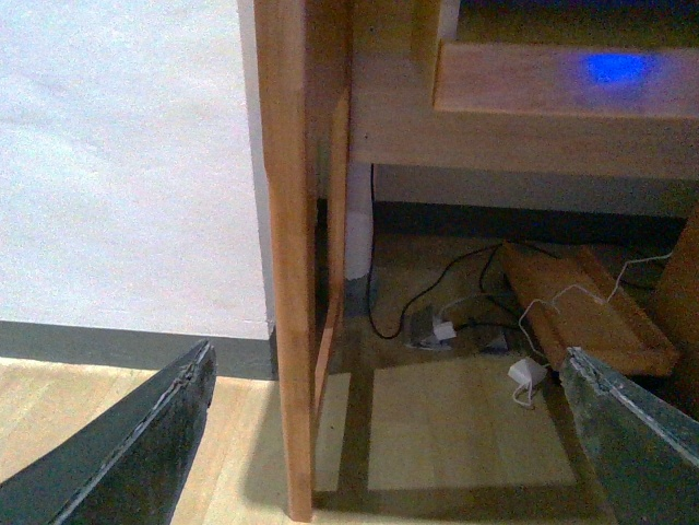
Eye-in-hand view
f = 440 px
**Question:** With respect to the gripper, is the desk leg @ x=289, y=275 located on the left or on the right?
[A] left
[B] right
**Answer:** A

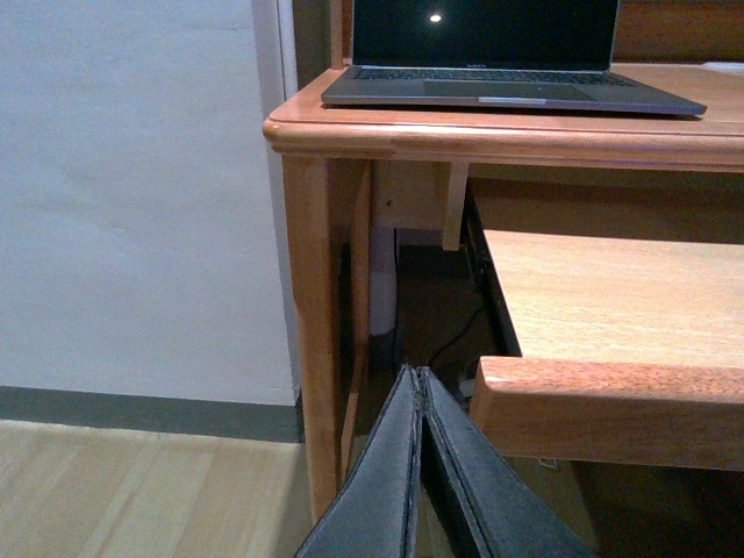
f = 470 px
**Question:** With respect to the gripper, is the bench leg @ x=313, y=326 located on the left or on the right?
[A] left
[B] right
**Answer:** A

